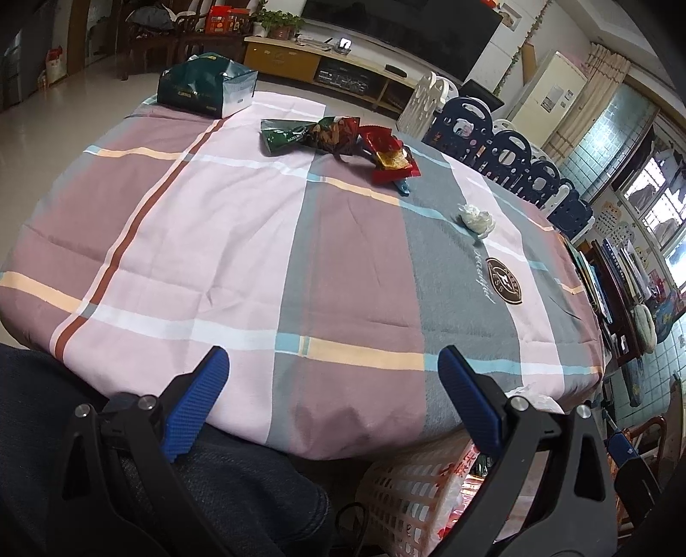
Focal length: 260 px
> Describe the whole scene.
A table with a plaid cloth stands in a living room, with a dark green box, shiny green and red packets and a crumpled white item on it. Behind it are a TV on a wooden stand, a row of dark blue and white panels and a curtain. A pale plastic basket sits below the near edge, and two gripper fingers with blue pads reach in from the bottom.
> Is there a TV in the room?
Yes, there is.
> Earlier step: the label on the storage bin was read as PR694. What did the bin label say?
PR694
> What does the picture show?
A gripper faces a cloth-covered table holding a few packets and a green box in a home living room.
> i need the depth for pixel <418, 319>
23.0cm
